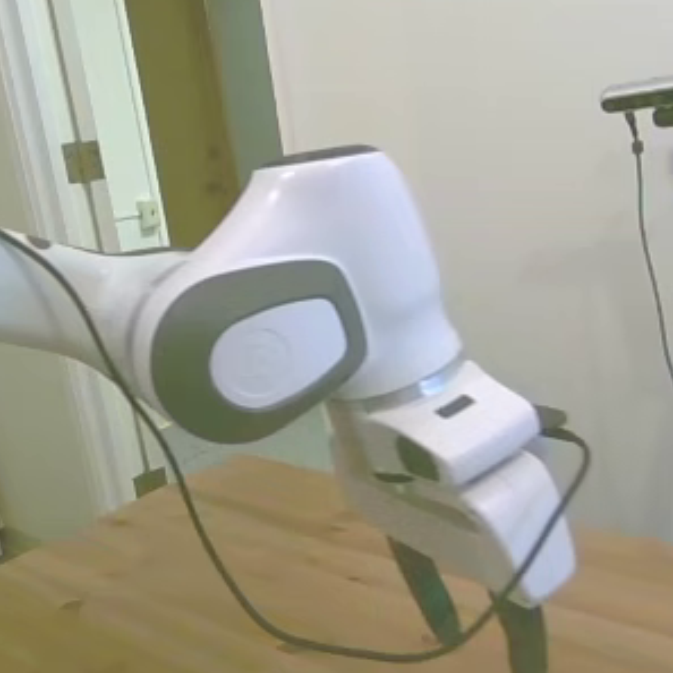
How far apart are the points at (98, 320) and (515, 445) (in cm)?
24.8
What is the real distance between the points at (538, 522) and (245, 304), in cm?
19.3
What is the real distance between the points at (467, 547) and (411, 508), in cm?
5.3
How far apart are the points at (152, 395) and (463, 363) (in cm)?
17.8
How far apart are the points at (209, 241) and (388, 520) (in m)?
0.228
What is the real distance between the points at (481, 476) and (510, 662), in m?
0.148
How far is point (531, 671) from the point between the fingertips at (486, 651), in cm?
4.9
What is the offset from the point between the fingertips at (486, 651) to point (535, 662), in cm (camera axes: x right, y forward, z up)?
2.5, -4.3, 0.7
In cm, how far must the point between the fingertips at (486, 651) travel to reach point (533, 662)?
5.1
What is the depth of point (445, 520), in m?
0.518
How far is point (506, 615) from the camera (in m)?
0.526
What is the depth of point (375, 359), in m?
0.487
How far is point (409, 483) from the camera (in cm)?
54.3
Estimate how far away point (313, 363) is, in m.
0.448
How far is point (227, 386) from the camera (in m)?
0.432
